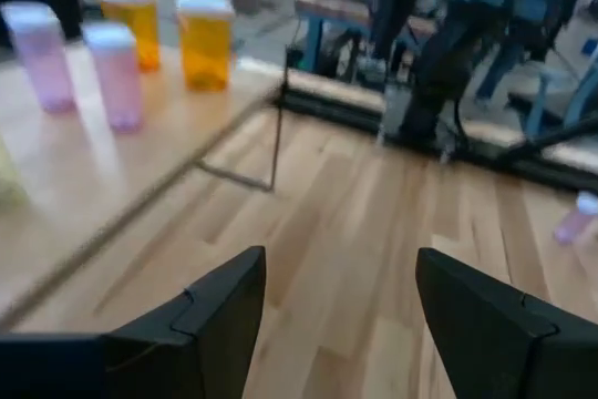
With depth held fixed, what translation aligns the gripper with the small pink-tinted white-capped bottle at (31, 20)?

Just 19cm to the left and 9cm up.

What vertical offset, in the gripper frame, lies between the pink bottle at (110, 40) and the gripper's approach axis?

Jog 7cm up.

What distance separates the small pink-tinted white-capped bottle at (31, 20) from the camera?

Estimated at 22cm.

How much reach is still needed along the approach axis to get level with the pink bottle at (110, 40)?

14cm more.

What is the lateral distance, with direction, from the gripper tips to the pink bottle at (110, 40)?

Roughly 14cm to the left for the pink bottle at (110, 40).

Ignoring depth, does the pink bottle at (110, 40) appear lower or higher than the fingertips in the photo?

The pink bottle at (110, 40) is higher in the photo.

